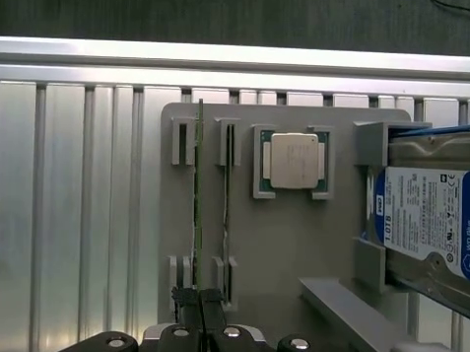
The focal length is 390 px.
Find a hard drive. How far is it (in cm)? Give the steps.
Position in the image: (432, 212)
Endpoints: (430, 129), (430, 297)
Apparent span = 297 - 129 = 168 px
Physical span ~ 10.5 cm
Depth = focal length * physical span / apparent span = 390 * 10.5 / 168 = 24.4 cm
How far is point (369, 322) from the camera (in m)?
0.236
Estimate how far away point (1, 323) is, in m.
0.314
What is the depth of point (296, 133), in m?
0.316
